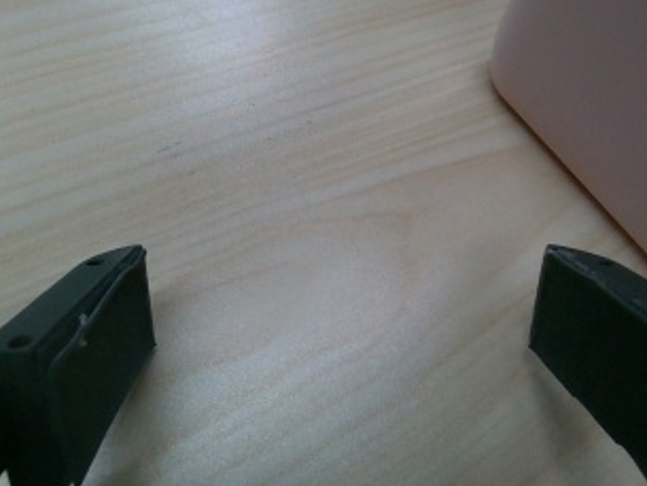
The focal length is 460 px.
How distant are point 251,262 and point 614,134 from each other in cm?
9.5

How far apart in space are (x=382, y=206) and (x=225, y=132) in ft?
0.162

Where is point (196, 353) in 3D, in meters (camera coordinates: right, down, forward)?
(-0.028, 0.024, 0.100)

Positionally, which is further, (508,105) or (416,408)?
(508,105)

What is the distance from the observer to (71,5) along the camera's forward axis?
0.495 ft

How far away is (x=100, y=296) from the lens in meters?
0.071

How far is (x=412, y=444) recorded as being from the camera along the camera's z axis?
9.7cm

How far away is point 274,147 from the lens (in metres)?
0.130

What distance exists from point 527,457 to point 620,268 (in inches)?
1.73

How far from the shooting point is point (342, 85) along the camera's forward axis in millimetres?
145

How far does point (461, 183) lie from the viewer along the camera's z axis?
5.15 inches

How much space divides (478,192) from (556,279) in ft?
0.156

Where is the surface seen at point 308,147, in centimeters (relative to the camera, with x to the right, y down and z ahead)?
(-0.4, -2.7, 13.1)

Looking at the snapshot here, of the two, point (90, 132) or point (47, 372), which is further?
point (90, 132)

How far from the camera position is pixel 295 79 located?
14.4 centimetres

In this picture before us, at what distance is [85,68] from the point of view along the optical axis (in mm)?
137

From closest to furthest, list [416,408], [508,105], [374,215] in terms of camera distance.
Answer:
[416,408], [374,215], [508,105]

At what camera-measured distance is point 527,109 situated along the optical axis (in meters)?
0.138

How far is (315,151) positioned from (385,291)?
0.045m

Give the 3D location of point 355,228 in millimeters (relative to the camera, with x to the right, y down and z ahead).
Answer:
(8, -4, 120)

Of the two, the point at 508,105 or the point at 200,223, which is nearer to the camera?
the point at 200,223

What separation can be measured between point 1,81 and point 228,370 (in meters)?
0.112

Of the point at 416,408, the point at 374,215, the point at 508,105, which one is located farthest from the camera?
the point at 508,105
